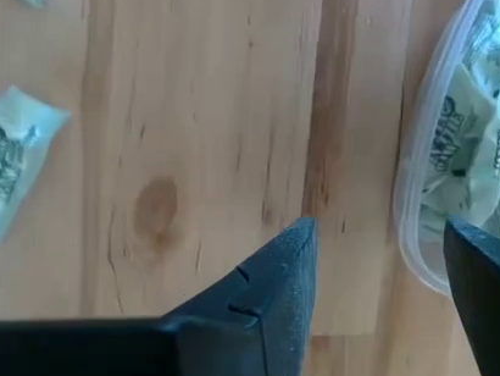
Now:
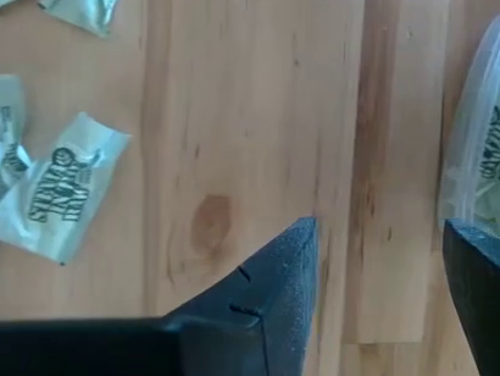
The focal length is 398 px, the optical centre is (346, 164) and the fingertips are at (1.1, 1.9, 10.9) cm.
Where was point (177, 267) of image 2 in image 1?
[118, 253]
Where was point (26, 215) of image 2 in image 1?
out of view
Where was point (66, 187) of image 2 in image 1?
out of view
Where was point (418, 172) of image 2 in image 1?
[375, 162]
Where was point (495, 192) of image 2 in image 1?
[448, 185]
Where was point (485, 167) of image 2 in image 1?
[438, 160]
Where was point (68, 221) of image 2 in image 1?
out of view
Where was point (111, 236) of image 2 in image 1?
[44, 217]
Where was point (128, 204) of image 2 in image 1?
[65, 185]
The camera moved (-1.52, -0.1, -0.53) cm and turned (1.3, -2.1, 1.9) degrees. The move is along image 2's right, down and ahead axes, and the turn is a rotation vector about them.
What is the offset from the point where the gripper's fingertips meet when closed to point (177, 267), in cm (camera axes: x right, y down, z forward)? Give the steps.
In image 1: (118, 253)
Lens distortion: small
Without the rotation = (118, 253) rotated by (-1.3, 2.1, -1.9) degrees = (139, 268)
Parallax in x = 139 - 177 = -38 px
Pixels from centre = 139 - 346 = -207 px
Depth = (focal length * move right - pixels from centre * move ahead) / parallax = (398 * (-1.52) - (-207) * (-0.53)) / (-38) = (-604.96 - 109.71) / (-38) = -714.67 / (-38) = 18.8 cm
Right of the camera = (x - centre x) * depth / focal length = (177 - 346) * 18.8 / 398 = -8.0 cm
Down from the camera = (y - centre y) * depth / focal length = (267 - 164) * 18.8 / 398 = 4.9 cm
From the fingertips = (right, down, depth) - fingertips = (-8.0, 4.9, 18.8) - (1.1, 1.9, 10.9) = (-9.1, 3.0, 7.9) cm
Between the fingers? no
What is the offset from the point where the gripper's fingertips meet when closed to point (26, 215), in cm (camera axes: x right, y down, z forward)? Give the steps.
In image 1: out of view, so can't triangulate
Depth ~ 16.1 cm
Right of the camera ~ -13.2 cm
Down from the camera ~ 2.1 cm
From the fingertips = (right, down, depth) - fingertips = (-13.2, 2.1, 16.1) - (1.1, 1.9, 10.9) = (-14.3, 0.2, 5.2) cm
Between the fingers? no
